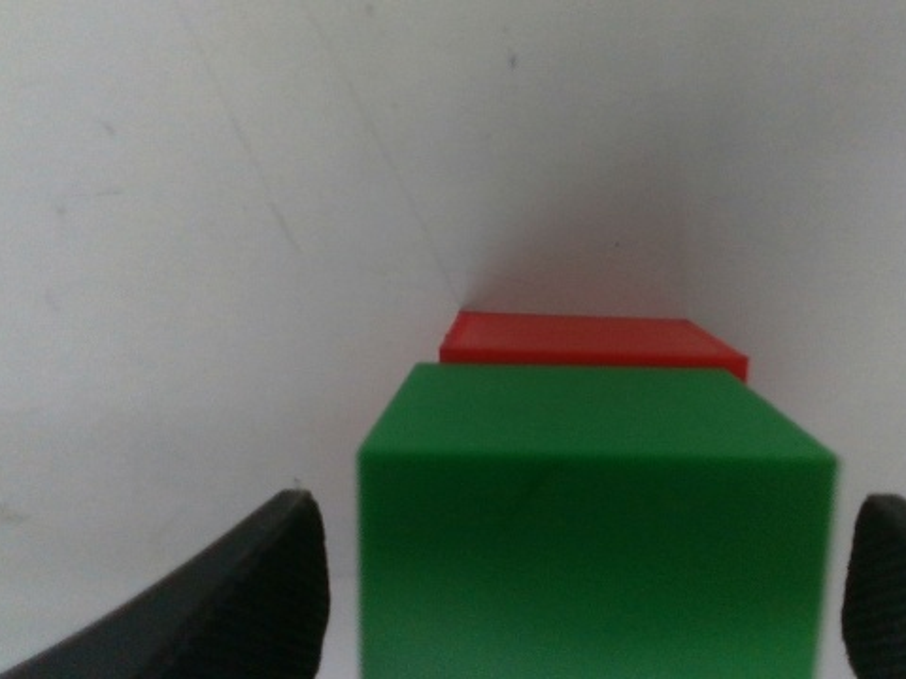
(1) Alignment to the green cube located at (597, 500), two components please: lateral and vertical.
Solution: 0.0 centimetres to the right, then 2.9 centimetres up.
